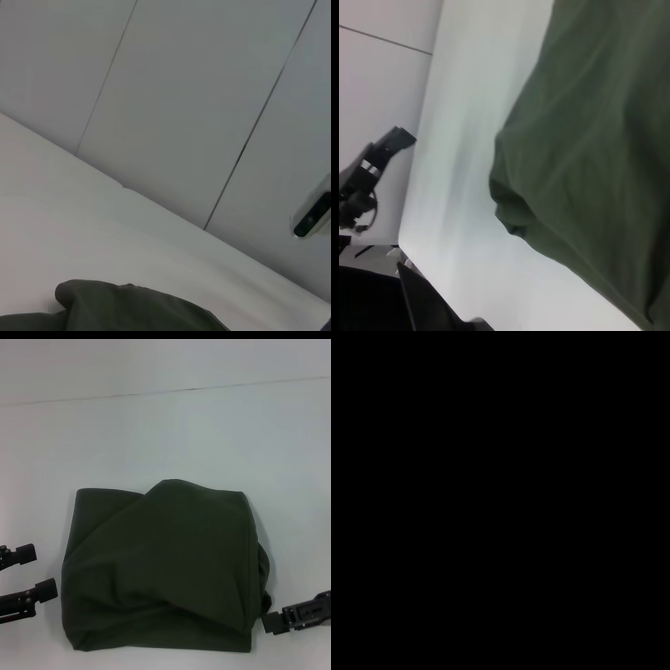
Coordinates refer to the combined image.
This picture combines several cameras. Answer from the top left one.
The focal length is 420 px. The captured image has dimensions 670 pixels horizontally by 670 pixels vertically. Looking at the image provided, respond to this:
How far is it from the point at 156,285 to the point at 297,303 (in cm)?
31.9

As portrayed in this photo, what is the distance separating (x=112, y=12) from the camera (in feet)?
3.478

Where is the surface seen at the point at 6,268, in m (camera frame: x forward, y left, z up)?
(0.446, 0.169, -0.109)

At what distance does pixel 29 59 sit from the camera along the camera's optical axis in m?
1.149

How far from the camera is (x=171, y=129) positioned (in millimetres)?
1006

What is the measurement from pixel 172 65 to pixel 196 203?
33.2cm

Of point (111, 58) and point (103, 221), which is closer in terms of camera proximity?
point (103, 221)

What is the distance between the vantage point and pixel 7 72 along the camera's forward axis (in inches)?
46.24

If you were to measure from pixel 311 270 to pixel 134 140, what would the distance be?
498 mm

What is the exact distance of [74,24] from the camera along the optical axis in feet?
3.606

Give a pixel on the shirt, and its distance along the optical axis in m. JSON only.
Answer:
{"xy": [132, 311], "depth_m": 0.391}

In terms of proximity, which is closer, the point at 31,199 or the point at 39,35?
the point at 31,199

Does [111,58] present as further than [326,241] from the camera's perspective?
Yes

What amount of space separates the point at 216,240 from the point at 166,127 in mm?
294

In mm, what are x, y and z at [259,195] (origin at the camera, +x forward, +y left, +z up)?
(929, -206, -66)

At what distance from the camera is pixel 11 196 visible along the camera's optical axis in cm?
64.1

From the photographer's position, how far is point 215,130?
965mm

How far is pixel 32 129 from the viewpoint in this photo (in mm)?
1148
